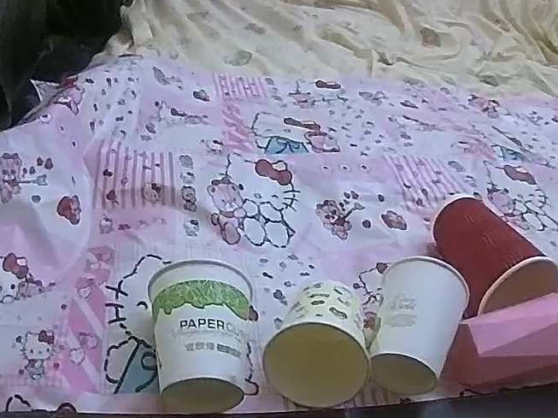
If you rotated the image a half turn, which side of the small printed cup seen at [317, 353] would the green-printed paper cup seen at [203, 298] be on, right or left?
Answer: right
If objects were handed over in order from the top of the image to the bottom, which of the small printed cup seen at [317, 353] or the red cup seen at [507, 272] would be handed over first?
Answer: the red cup
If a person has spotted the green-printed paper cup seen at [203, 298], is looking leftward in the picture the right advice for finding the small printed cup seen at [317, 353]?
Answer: no
